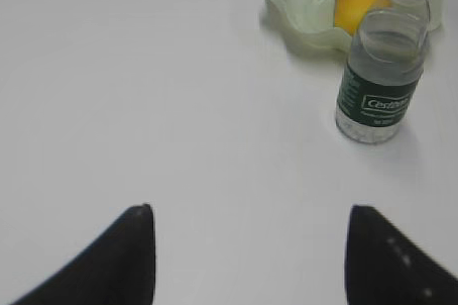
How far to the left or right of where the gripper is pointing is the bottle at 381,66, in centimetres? right 10.8 cm
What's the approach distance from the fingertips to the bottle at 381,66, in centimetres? around 27.5 cm
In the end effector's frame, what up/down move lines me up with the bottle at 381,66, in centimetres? down 3.2 cm
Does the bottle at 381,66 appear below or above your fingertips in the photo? above
